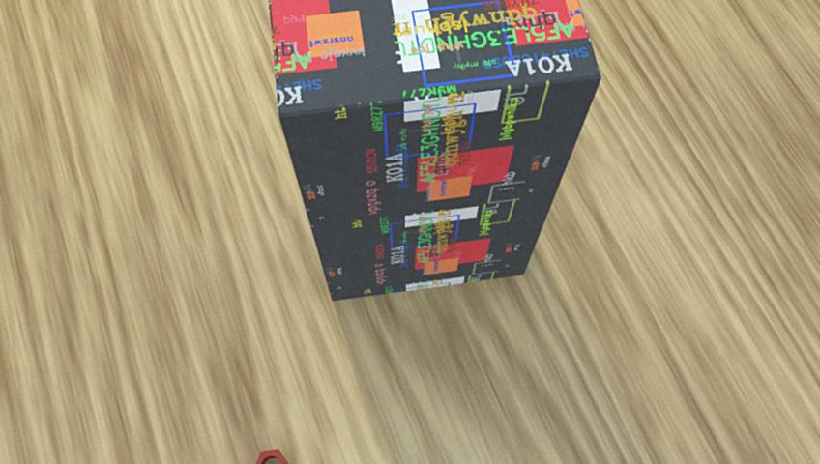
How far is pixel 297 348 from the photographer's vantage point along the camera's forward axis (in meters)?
0.36

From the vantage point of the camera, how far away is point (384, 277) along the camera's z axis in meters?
0.35

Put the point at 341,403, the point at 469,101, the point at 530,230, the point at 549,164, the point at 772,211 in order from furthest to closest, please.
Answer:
the point at 772,211, the point at 341,403, the point at 530,230, the point at 549,164, the point at 469,101

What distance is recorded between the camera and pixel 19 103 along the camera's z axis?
0.41m

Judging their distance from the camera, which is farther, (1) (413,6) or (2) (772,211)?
(2) (772,211)

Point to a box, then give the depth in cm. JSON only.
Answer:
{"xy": [429, 131], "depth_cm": 23.7}

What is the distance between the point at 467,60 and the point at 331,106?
1.65 inches

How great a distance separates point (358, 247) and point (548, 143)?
3.75 inches

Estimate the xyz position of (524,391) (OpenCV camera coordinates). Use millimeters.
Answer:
(52, 73, 353)

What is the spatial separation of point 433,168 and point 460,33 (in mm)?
49

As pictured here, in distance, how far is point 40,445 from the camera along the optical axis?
34.3cm

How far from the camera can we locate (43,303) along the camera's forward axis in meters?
0.37

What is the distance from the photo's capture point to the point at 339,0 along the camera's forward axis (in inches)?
9.18

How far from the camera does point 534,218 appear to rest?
31.2 cm

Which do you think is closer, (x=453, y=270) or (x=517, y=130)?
(x=517, y=130)

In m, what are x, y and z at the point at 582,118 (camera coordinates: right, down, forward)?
(0.054, -0.036, 0.243)

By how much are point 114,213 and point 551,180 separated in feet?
0.74

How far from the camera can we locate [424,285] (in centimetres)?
36.8
